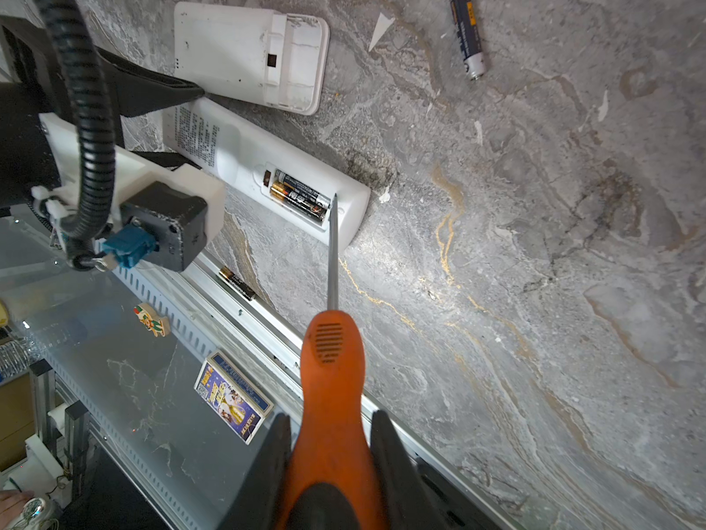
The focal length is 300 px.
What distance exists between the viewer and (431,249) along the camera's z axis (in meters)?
0.21

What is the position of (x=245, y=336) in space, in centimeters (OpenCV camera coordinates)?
(-11.6, 7.2, 30.9)

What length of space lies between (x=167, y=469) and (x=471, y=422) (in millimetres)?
510

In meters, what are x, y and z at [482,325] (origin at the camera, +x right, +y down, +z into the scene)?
(0.087, 0.039, 0.212)

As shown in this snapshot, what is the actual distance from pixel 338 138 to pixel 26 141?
17.3 cm

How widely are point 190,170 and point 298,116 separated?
94mm

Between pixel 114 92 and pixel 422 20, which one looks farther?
pixel 422 20

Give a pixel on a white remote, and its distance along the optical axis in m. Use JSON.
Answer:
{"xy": [270, 179], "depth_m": 0.212}

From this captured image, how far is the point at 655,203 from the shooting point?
16.2 cm

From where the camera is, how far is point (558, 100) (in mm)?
162

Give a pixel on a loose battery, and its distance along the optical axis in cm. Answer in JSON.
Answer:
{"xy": [467, 39], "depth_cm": 15.9}

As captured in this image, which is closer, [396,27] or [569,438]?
[396,27]

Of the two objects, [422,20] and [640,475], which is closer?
[422,20]

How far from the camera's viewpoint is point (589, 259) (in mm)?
179

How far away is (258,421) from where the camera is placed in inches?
12.03

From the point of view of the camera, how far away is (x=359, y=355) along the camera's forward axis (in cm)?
8.8

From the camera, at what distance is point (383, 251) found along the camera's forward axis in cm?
22.2

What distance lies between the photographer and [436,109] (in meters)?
0.18

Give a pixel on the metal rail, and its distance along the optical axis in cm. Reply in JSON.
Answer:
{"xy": [263, 320], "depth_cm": 29.3}

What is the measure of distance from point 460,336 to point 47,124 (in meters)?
0.27
